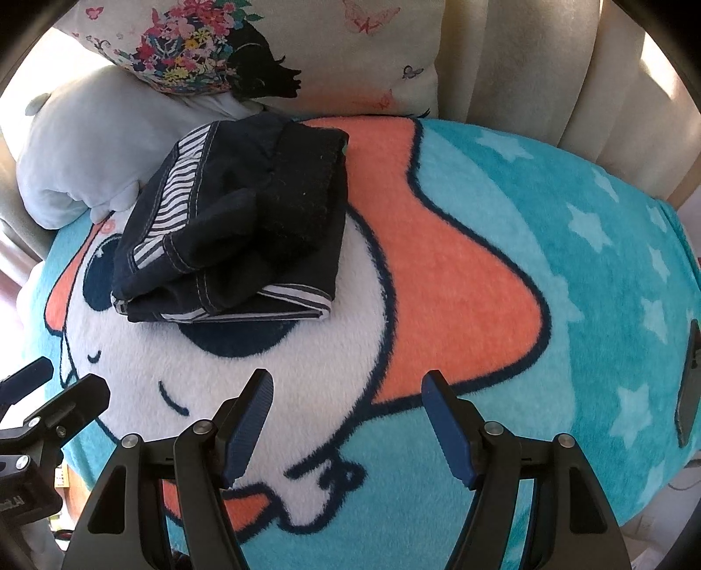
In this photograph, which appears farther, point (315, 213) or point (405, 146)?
point (405, 146)

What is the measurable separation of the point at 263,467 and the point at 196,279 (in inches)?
4.18

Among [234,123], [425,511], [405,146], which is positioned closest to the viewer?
[425,511]

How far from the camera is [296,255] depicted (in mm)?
138

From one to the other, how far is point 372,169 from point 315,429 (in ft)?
0.601

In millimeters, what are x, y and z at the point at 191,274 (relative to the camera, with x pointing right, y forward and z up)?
(-82, 126, 14)

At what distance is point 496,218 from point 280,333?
0.168 meters

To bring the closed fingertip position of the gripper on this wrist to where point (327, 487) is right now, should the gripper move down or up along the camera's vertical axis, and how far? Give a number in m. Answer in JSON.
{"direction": "down", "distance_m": 0.059}

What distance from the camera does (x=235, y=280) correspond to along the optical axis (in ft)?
0.428

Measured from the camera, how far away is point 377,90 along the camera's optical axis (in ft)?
0.597

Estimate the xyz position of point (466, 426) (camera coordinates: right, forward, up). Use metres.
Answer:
(0.039, 0.075, -0.041)

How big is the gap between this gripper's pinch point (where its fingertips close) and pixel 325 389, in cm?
1.7

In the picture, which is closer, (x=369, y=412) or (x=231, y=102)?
(x=369, y=412)

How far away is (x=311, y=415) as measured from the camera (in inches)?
5.13

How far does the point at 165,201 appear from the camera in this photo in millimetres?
137

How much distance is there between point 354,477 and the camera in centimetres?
11.5

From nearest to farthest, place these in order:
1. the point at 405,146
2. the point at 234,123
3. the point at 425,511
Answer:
the point at 425,511, the point at 234,123, the point at 405,146

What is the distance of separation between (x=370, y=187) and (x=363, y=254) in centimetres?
5.6

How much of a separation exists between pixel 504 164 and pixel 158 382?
322 millimetres

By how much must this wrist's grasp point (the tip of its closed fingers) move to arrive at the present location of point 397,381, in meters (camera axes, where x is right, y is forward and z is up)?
(0.026, 0.006, -0.006)

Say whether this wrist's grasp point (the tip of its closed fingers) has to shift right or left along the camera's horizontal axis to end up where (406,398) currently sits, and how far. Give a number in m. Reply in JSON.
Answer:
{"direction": "right", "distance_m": 0.030}

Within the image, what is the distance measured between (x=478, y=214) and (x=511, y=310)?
7.3 cm

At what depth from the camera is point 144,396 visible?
0.138 m

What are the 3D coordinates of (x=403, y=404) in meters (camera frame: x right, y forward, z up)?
(0.029, 0.129, -0.053)

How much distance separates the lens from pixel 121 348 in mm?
154

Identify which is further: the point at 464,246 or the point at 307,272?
the point at 464,246

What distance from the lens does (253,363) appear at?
0.474ft
